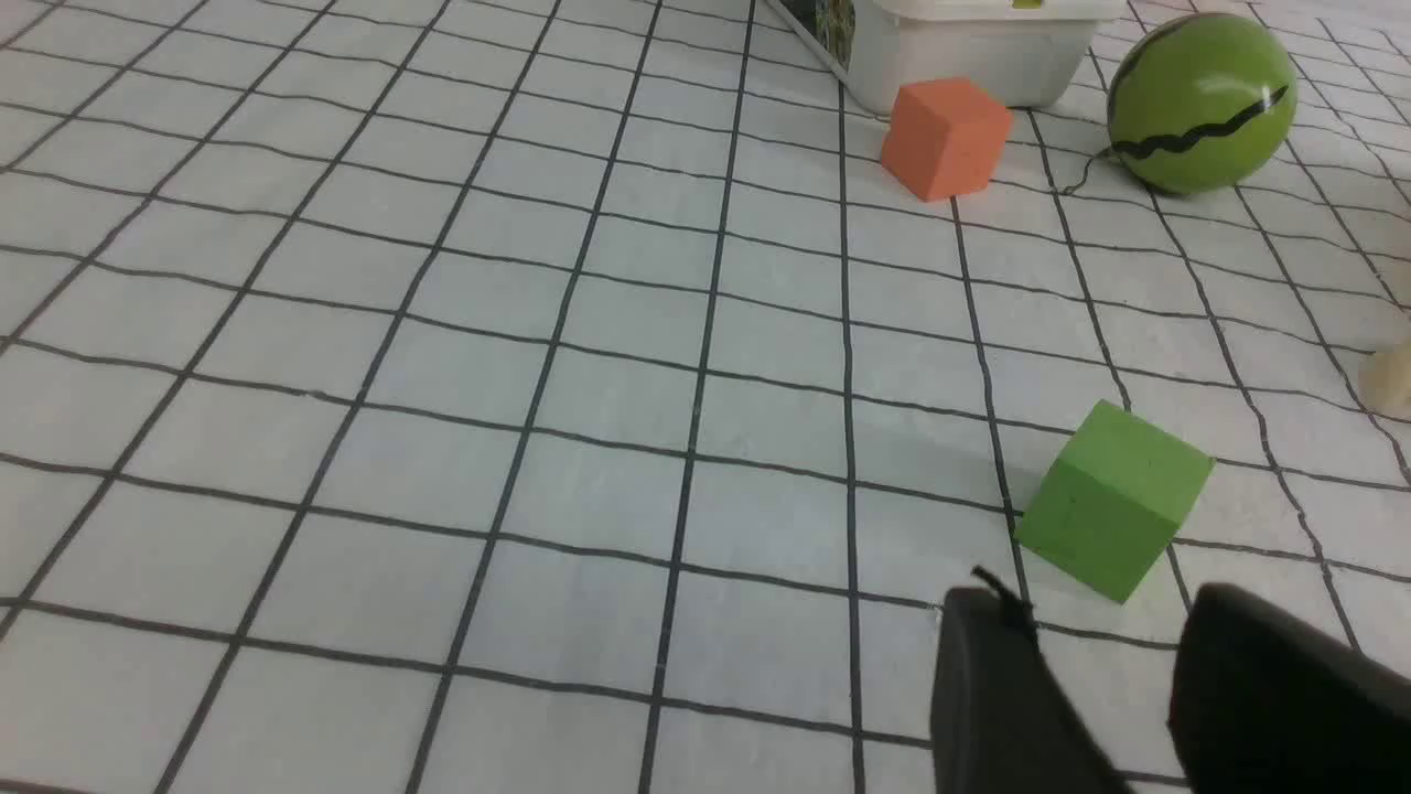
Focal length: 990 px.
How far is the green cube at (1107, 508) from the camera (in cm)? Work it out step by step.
Real span ≈ 4.7 cm
Opposite edges: (1067, 573), (1158, 428)
Span in pixels = √((1158 - 1067)² + (573 - 428)²) = 171 px
Distance = focal length × real span / span in pixels = 990 × 4.7 / 171 = 27.2 cm
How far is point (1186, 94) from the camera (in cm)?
41.1
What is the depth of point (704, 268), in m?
0.35
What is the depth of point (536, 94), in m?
0.42
